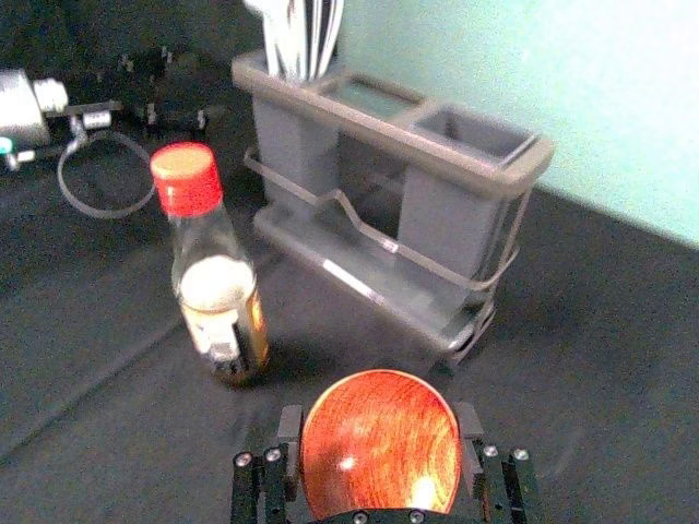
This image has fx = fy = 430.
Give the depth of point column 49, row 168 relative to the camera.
491 millimeters
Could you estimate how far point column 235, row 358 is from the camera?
284 millimeters
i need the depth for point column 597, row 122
697 millimeters
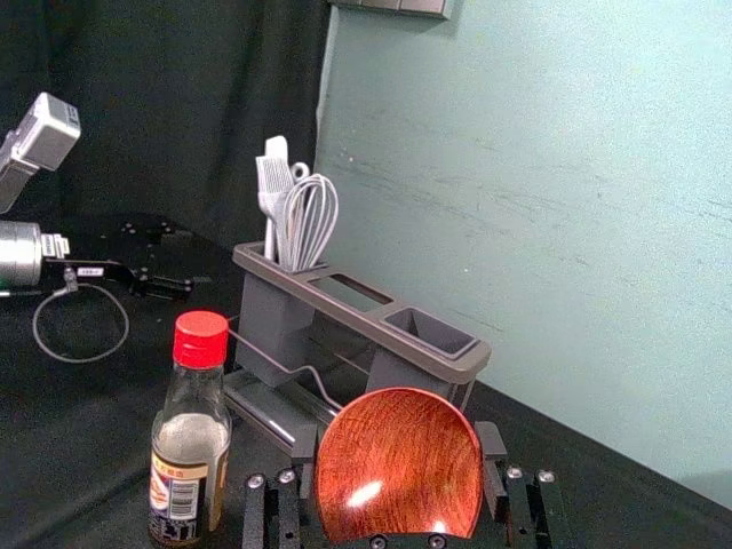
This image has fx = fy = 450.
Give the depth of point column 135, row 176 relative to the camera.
856 millimeters
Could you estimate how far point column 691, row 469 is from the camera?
748 millimeters
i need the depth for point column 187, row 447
267 millimeters
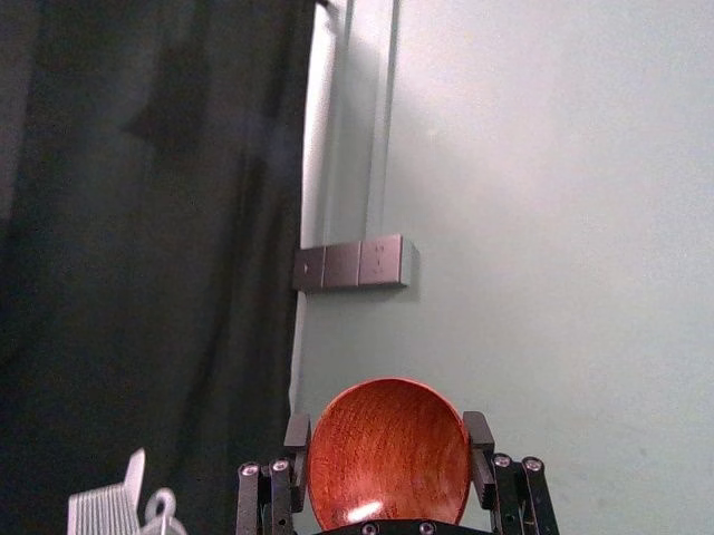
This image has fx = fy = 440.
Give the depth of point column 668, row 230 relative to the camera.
569 millimeters
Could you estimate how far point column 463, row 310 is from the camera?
710 millimeters
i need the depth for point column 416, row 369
735 millimeters
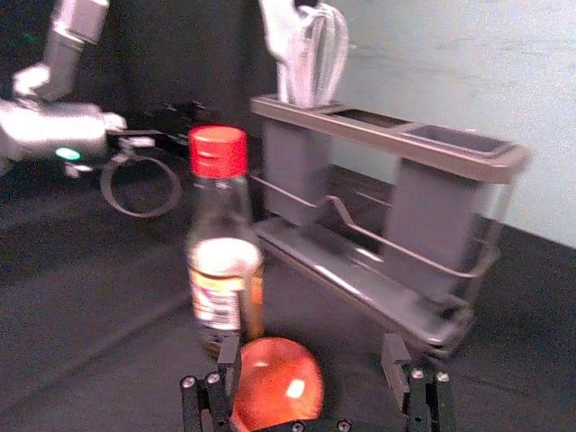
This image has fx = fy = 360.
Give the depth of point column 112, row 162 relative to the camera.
405 millimeters
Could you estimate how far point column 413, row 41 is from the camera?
755 millimeters
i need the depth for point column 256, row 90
930 millimeters
